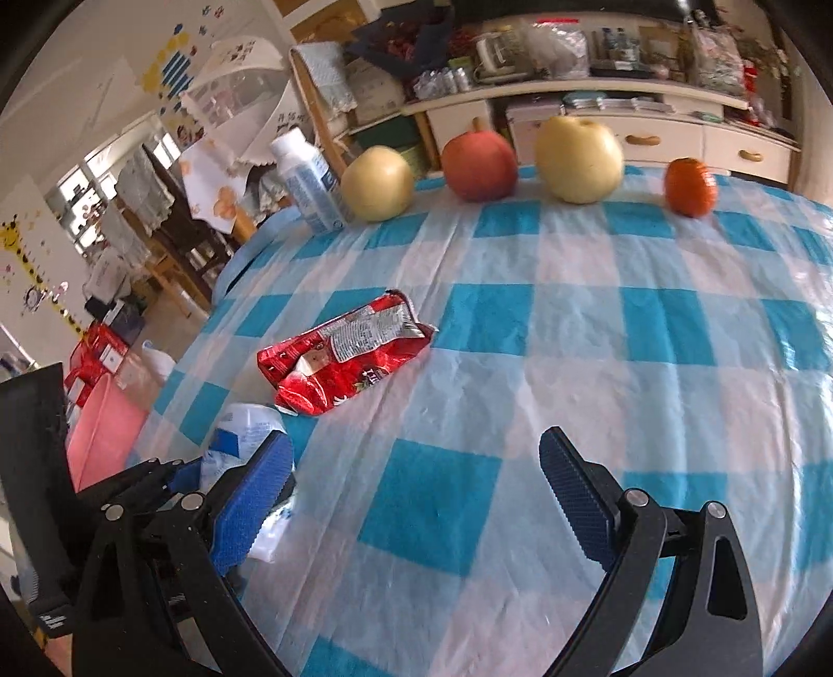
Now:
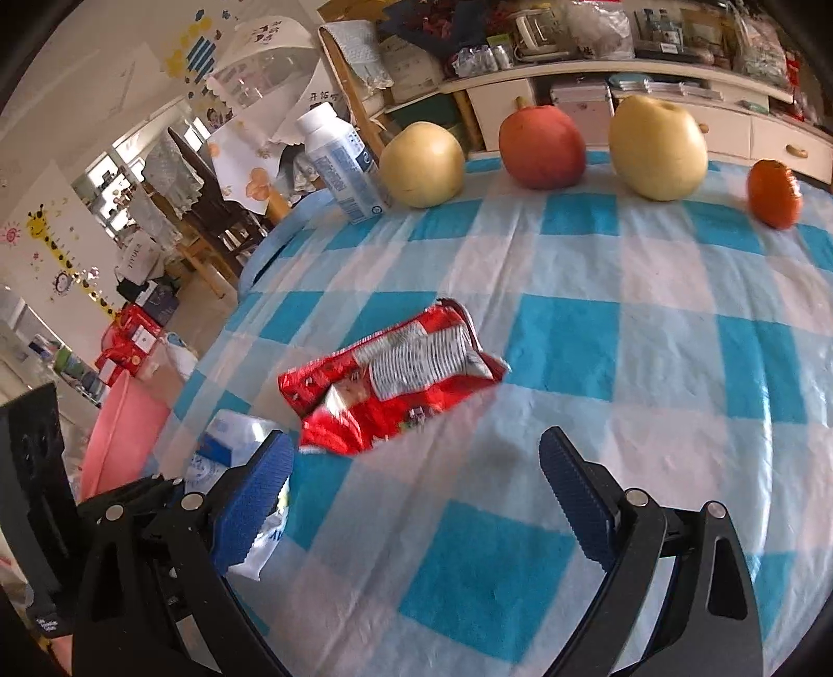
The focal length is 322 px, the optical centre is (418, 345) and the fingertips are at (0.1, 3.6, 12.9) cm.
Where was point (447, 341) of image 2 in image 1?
[390, 314]
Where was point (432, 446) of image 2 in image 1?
[382, 399]
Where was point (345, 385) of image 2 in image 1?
[311, 354]
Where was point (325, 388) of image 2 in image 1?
[295, 359]
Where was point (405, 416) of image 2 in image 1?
[360, 377]
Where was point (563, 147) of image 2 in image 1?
[496, 165]
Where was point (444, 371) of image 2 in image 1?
[388, 336]
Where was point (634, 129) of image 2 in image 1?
[554, 145]
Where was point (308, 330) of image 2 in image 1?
[279, 325]
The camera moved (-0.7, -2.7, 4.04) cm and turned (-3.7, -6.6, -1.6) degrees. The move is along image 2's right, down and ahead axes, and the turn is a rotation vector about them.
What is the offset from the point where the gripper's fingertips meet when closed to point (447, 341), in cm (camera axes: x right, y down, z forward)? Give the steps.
Match in image 1: (390, 314)
Lens distortion: small
Without the rotation = (390, 314) rotated by (3.7, 6.6, 1.6) degrees = (428, 293)
Disparity in y = 293 - 341 = -48 px
Pixels from centre = 293 - 345 = -52 px
Depth = (focal length × move down - pixels from centre × move ahead) / disparity = (322 × (-2.7) - (-52) × 4.04) / (-48) = (-869.4 - (-210.08)) / (-48) = -659.32 / (-48) = 13.7 cm
Right of the camera = (x - centre x) × depth / focal length = (447 - 418) × 13.7 / 322 = 1.2 cm
Down from the camera = (y - centre y) × depth / focal length = (341 - 345) × 13.7 / 322 = -0.2 cm
From the fingertips = (right, down, depth) - fingertips = (1.2, -0.2, 13.7) - (0.1, 3.6, 12.9) = (1.1, -3.8, 0.8) cm
Between the fingers? no
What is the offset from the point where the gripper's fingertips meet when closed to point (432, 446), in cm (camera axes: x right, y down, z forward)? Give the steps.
Match in image 1: (382, 399)
Lens distortion: small
Without the rotation = (382, 399) rotated by (3.7, 6.6, 1.6) degrees = (418, 377)
Disparity in y = 377 - 446 = -69 px
Pixels from centre = 377 - 345 = 32 px
Depth = (focal length × move down - pixels from centre × move ahead) / disparity = (322 × (-2.7) - 32 × 4.04) / (-69) = (-869.4 - 129.28) / (-69) = -998.68 / (-69) = 14.5 cm
Right of the camera ≈ 0.7 cm
Down from the camera ≈ 4.7 cm
From the fingertips = (right, down, depth) - fingertips = (0.7, 4.7, 14.5) - (0.1, 3.6, 12.9) = (0.6, 1.1, 1.6) cm
Between the fingers? maybe
